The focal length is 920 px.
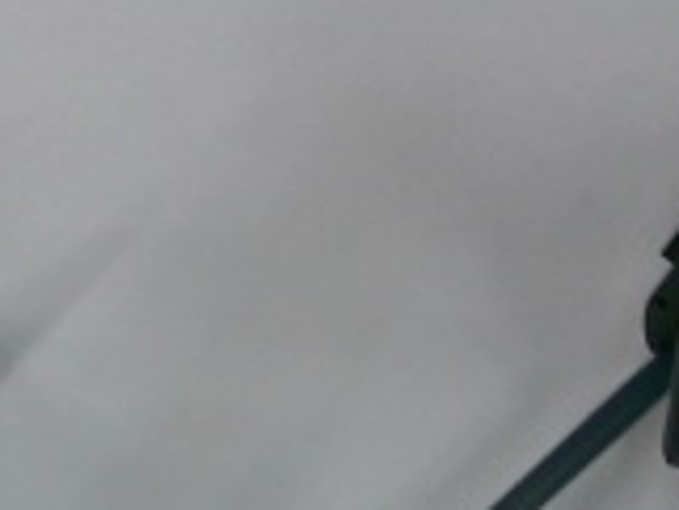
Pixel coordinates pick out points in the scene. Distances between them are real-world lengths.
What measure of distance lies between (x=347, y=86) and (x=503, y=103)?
0.189 ft

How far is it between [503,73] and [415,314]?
143 mm

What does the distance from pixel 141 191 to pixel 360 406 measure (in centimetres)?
9.5

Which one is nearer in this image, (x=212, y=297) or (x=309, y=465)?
(x=309, y=465)

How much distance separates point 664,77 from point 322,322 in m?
0.210

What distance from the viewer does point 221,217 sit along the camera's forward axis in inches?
10.56

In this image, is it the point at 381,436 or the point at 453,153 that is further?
the point at 453,153

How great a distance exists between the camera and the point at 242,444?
0.210m

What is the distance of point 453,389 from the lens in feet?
0.778

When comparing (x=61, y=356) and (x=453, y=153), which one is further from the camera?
(x=453, y=153)

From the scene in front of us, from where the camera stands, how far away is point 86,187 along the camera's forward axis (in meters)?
0.265

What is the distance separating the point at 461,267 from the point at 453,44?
13.2 centimetres

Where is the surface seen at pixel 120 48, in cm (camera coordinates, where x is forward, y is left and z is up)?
(32.7, 8.1, 7.6)

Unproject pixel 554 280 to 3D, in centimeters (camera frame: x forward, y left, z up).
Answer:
(27.7, -6.1, -0.7)

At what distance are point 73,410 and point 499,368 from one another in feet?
0.362

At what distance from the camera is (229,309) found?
241mm

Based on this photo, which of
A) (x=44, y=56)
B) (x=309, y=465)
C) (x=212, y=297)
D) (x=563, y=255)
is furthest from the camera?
(x=44, y=56)

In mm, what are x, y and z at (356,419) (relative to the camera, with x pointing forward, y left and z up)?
(224, -3, -40)

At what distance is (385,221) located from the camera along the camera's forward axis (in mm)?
282

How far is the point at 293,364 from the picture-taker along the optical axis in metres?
0.232

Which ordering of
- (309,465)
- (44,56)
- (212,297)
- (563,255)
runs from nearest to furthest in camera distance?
(309,465) → (212,297) → (563,255) → (44,56)

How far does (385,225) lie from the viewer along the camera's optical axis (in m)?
0.280

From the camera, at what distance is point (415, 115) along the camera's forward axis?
0.329 m
